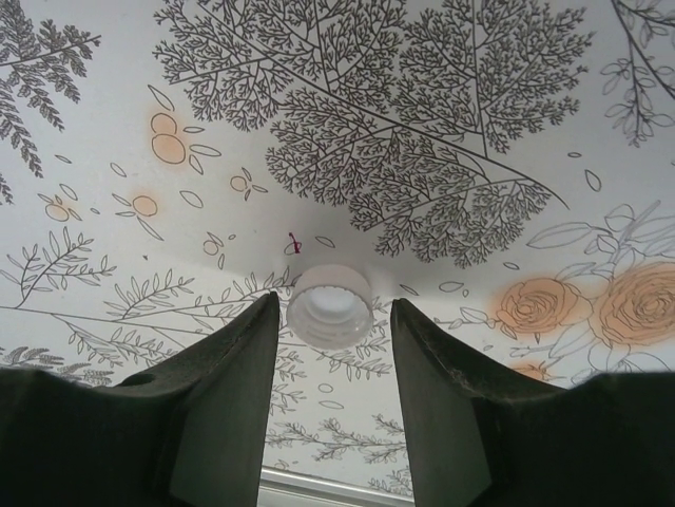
point (x=489, y=135)/the white cap at (x=331, y=305) closer to camera - point (x=489, y=135)
nearer item, point (x=96, y=170) vs point (x=217, y=292) - point (x=96, y=170)
point (x=332, y=166) camera depth - 5.2 in
